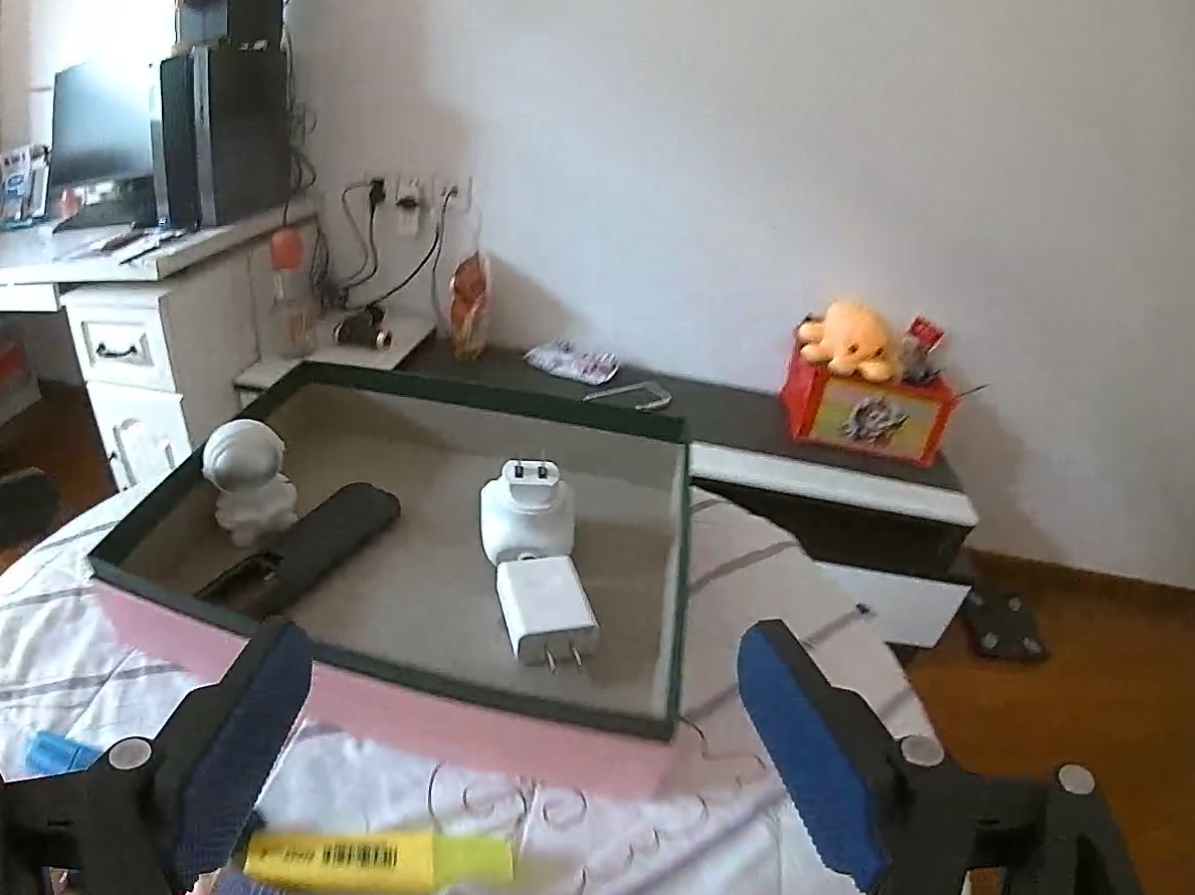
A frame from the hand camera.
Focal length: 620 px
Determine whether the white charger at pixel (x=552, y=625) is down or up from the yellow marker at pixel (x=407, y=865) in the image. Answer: up
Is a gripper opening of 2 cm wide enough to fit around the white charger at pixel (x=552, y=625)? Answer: no
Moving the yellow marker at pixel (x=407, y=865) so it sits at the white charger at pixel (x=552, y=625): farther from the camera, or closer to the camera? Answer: farther
